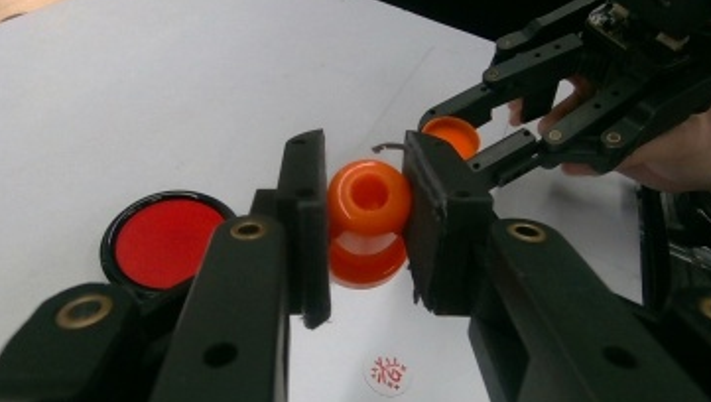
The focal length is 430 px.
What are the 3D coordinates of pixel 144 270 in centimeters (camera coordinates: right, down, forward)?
(-9.9, 3.3, 19.5)

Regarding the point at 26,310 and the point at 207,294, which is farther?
the point at 26,310

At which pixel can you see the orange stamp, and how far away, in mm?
(369, 219), 98 mm

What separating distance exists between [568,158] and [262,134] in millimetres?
191

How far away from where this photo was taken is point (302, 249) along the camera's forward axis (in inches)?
3.18

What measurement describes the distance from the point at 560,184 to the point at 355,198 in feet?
0.898

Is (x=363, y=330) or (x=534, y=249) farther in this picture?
(x=363, y=330)

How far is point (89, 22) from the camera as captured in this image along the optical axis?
1.158ft

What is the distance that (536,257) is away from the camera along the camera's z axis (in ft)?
0.229

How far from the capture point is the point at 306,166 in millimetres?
91

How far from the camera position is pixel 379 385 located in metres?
0.194

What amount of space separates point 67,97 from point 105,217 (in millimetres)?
118

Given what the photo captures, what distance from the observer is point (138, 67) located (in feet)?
1.052

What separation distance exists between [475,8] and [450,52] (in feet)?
0.467

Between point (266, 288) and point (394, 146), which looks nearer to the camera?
point (266, 288)

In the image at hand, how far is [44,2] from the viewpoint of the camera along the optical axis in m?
0.389

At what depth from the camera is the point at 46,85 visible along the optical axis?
286mm

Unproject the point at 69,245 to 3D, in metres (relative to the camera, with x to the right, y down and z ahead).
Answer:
(-0.145, 0.023, 0.208)
